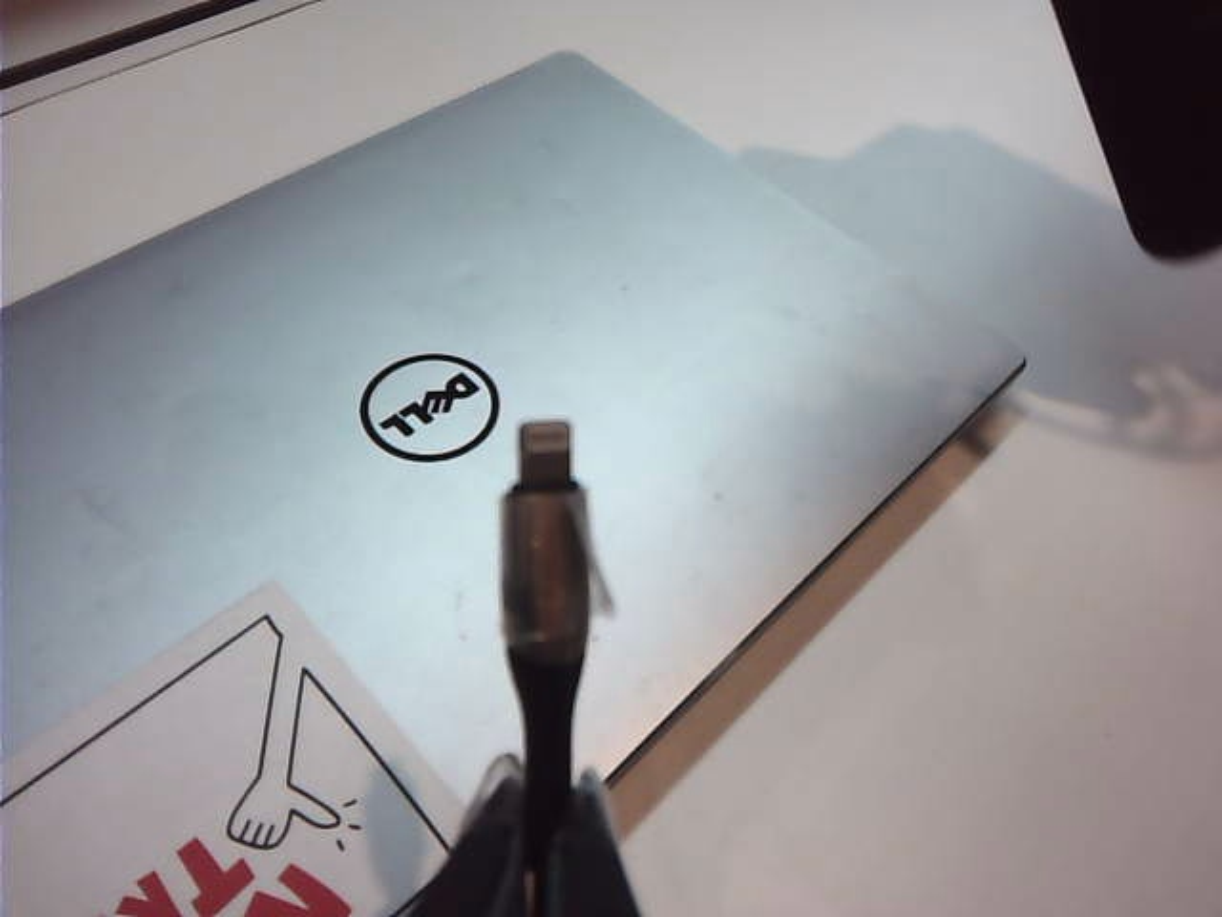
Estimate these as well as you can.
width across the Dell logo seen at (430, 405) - 4 centimetres
